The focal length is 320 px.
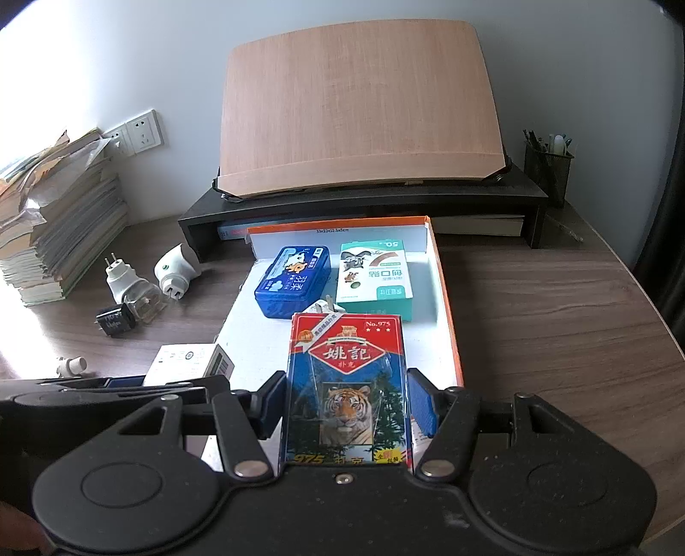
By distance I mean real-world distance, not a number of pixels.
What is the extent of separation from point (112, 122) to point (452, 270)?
2.444ft

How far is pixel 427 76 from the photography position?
345 mm

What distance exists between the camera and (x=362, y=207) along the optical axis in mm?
373

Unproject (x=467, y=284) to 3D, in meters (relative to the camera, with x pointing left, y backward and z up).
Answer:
(-0.133, -0.333, 0.017)

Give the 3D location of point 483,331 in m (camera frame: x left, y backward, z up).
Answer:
(-0.130, -0.281, -0.030)

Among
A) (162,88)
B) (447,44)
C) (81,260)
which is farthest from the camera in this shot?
(81,260)

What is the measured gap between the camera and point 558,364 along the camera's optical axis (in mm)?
238

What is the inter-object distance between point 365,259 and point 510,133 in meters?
0.39

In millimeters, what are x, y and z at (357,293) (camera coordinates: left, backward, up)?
(-11, -293, 5)

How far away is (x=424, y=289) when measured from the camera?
1.078 ft

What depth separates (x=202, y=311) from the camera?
1.171 feet

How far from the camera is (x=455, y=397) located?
0.09 metres

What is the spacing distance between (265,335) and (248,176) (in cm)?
21.5

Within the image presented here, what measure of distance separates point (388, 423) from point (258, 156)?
15.45 inches

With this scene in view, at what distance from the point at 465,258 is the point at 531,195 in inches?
4.61

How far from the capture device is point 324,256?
34.8cm

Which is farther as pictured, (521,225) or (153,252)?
(153,252)

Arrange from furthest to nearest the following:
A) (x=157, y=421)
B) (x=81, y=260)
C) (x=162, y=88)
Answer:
(x=81, y=260)
(x=162, y=88)
(x=157, y=421)

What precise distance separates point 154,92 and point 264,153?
34.8 centimetres

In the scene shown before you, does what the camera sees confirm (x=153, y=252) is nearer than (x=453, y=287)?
No

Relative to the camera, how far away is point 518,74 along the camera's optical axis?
1.254ft

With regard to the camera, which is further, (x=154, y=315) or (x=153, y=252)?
(x=153, y=252)

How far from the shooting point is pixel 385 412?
0.12 metres
